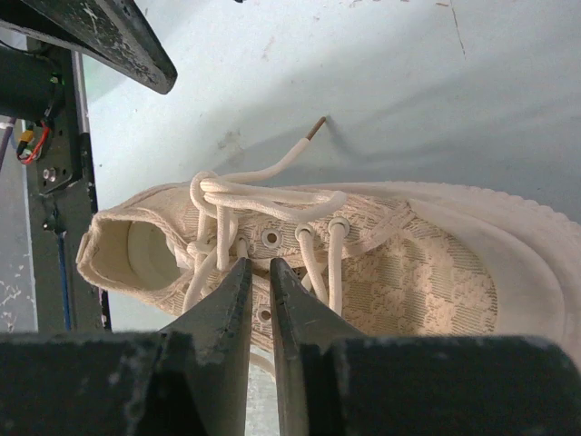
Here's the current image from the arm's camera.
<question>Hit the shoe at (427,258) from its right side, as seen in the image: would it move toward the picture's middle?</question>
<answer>yes</answer>
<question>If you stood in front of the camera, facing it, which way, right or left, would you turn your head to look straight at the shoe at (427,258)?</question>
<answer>left</answer>
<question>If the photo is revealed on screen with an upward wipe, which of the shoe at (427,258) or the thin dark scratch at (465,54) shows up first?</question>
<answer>the shoe</answer>
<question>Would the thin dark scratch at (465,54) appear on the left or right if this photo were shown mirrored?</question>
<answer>left</answer>
